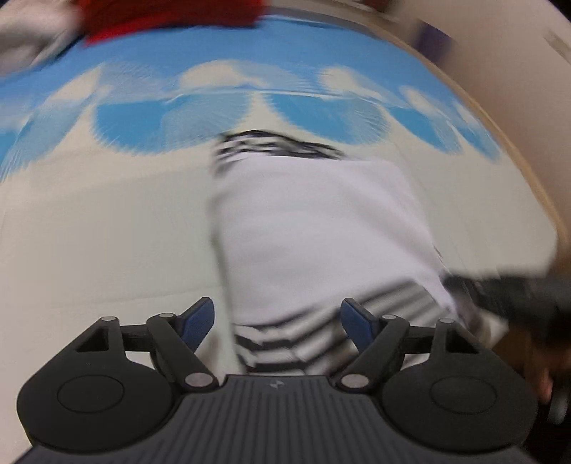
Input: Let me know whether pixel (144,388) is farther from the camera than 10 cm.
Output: No
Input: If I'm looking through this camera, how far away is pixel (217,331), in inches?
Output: It's 9 in away.
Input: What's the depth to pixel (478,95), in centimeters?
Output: Around 101 cm.
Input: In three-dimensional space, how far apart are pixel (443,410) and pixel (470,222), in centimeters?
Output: Roughly 48 cm.
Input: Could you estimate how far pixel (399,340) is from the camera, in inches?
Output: Pixel (399,340) sits about 3 in away.
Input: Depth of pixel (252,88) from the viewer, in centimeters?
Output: That's 46 cm.
